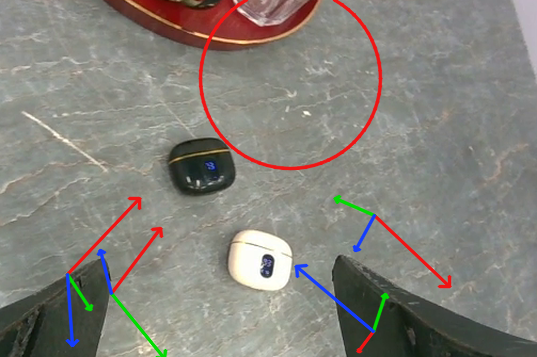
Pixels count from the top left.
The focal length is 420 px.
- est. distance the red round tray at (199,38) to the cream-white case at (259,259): 19 cm.
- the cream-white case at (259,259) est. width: 5 cm.
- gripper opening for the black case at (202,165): 5 cm.
